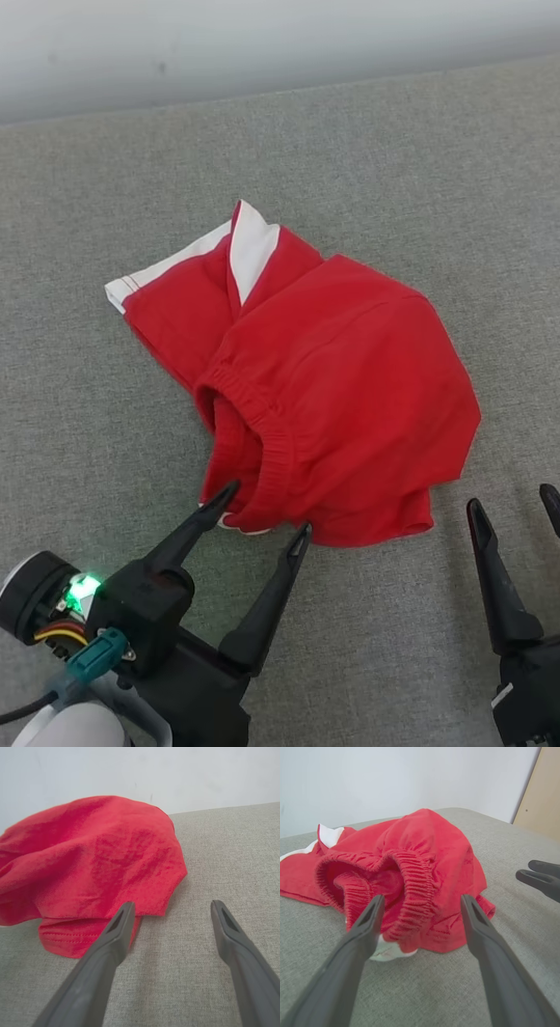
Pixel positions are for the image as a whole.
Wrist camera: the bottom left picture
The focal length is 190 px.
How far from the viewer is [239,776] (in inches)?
18.26

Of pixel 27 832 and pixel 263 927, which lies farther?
pixel 27 832

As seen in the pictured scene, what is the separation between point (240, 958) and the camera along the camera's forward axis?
0.215 ft

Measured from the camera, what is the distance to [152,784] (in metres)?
0.53

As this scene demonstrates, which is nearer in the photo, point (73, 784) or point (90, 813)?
point (90, 813)

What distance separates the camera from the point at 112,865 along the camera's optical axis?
155 mm

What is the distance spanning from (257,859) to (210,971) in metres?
0.14

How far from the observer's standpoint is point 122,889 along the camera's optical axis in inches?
6.29

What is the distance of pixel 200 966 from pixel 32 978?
12.8cm

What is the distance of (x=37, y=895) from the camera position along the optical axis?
0.16m

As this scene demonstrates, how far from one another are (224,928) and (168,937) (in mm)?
68

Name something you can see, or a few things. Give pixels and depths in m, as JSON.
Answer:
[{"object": "garment", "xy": [86, 864], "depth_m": 0.151}]

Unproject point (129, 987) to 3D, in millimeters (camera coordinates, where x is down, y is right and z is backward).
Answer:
(68, -7, -127)

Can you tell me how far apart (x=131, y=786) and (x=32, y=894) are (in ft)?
1.59

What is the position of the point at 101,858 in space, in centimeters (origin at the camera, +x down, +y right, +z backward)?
(-2.1, -2.7, -15.1)

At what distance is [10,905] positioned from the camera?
16.8 centimetres

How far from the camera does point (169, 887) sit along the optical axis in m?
0.15

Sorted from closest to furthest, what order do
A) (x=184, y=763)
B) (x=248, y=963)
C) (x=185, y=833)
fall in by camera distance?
(x=248, y=963)
(x=185, y=833)
(x=184, y=763)
